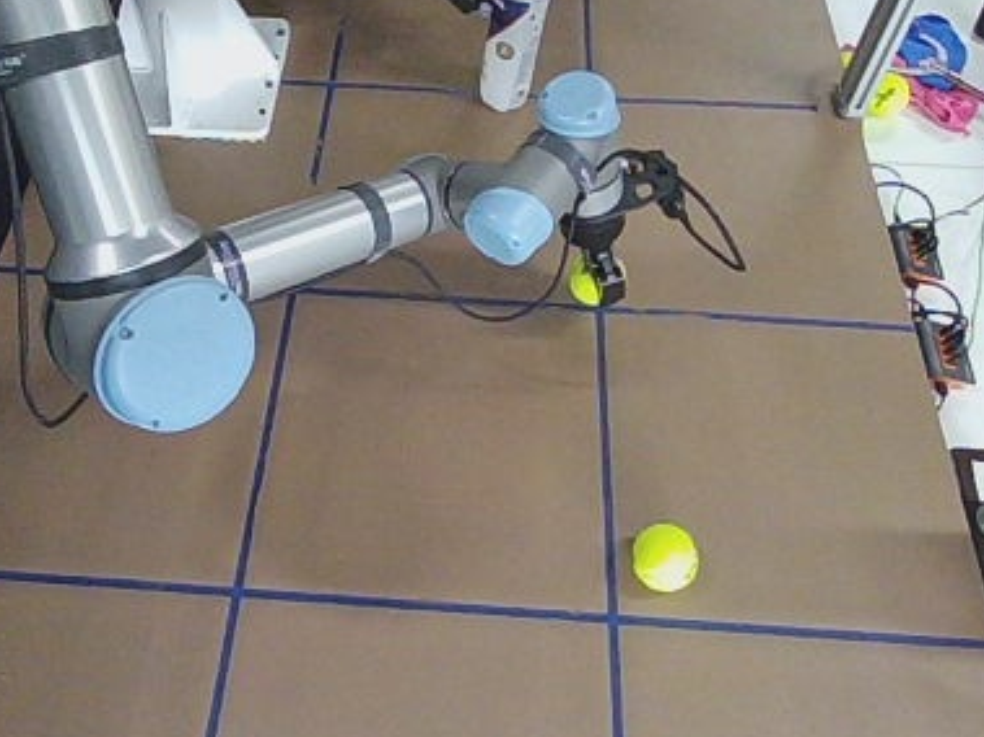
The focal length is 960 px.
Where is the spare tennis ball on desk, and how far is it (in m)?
(894, 94), 1.550 m
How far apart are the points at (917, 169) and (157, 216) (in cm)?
131.2
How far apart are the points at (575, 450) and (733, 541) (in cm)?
19.9
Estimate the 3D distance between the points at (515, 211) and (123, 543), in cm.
56.6
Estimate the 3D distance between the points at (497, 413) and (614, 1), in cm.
83.1
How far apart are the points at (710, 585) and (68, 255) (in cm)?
74.0
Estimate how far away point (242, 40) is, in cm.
140.7
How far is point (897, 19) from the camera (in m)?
1.29
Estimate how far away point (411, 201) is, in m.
0.97
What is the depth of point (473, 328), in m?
1.22
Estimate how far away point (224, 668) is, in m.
0.98
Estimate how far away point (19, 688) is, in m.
0.97
